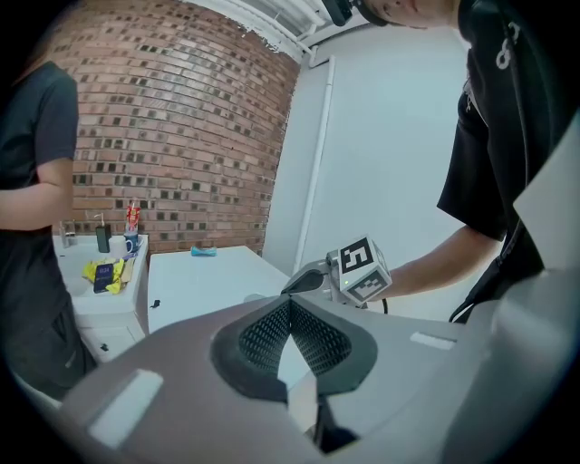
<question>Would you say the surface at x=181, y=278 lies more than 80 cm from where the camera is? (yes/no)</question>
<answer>No.</answer>
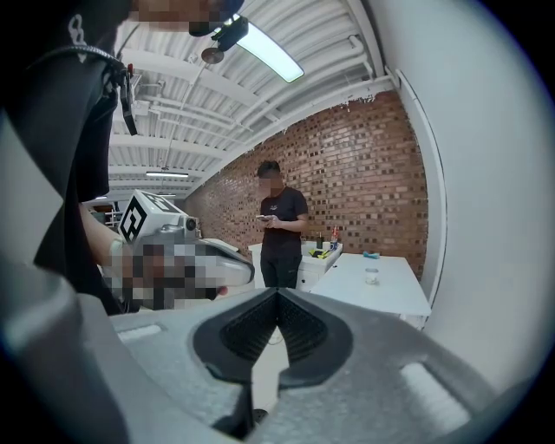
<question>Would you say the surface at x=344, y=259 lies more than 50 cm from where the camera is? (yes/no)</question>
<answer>Yes.</answer>
